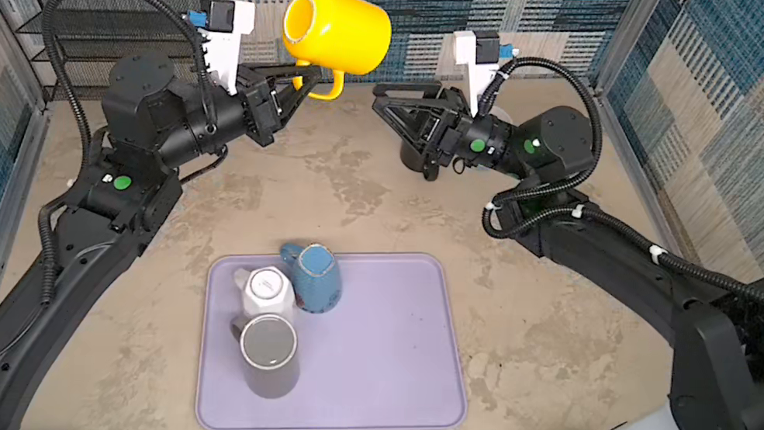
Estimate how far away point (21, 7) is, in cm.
110.7
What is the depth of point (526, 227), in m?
0.63
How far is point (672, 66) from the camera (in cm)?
103.9
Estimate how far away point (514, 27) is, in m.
1.17
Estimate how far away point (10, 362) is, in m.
0.43
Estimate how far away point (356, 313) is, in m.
0.92
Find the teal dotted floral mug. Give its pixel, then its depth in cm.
(314, 270), 85.3 cm
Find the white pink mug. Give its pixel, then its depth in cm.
(267, 289), 83.2 cm
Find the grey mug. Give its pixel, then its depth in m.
(267, 342), 0.780 m
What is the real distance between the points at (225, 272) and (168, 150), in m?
0.43
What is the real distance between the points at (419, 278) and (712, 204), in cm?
49.1
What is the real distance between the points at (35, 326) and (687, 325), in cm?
49.9
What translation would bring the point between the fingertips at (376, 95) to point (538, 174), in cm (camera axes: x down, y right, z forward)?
8.9, 16.8, -4.7
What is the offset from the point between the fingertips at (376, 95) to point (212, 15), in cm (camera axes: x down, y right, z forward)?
-6.6, -17.2, -11.8
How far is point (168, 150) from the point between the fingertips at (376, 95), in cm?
24.9
